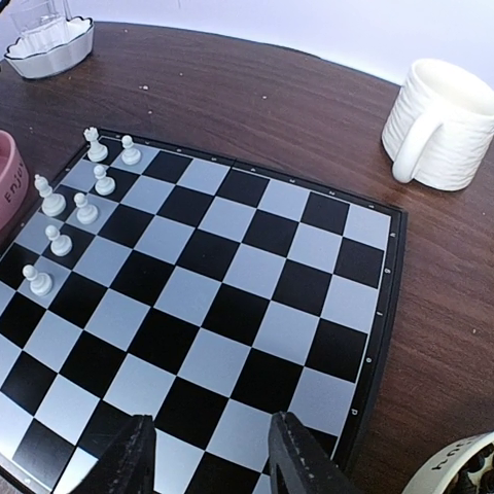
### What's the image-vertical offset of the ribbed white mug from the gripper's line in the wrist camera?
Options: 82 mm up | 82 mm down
82 mm up

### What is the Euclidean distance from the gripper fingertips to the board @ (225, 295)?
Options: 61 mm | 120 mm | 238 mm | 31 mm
120 mm

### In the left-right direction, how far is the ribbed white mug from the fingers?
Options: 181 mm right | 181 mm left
181 mm right

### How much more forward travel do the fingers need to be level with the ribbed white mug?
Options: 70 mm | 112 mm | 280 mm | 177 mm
177 mm

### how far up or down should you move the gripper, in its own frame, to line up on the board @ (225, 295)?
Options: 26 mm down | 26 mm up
26 mm down

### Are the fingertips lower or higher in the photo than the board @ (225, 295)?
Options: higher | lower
lower

